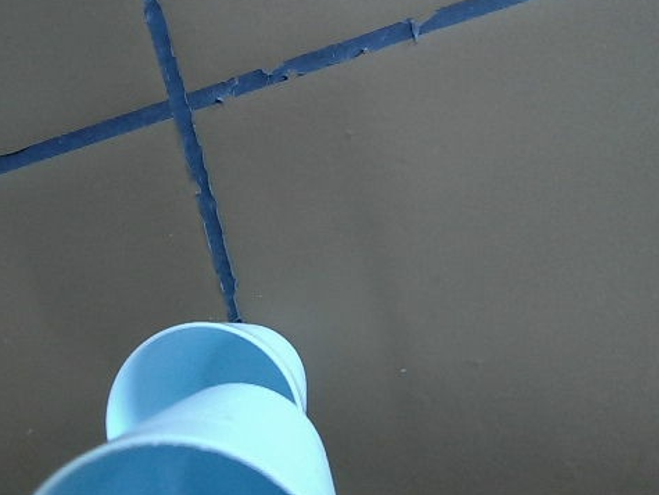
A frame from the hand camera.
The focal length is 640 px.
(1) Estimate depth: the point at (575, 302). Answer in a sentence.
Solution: It's roughly 311 mm from the lens.
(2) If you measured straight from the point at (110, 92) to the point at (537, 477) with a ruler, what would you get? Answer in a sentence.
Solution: The distance is about 287 mm.
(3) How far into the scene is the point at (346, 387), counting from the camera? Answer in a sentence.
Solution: That's 321 mm.
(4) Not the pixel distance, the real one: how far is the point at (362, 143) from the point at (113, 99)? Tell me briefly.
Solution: Straight line: 135 mm.
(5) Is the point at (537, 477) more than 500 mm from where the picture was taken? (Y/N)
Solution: N
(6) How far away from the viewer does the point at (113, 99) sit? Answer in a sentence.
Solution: Its depth is about 331 mm.
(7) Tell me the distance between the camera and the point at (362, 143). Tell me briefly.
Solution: Around 319 mm.
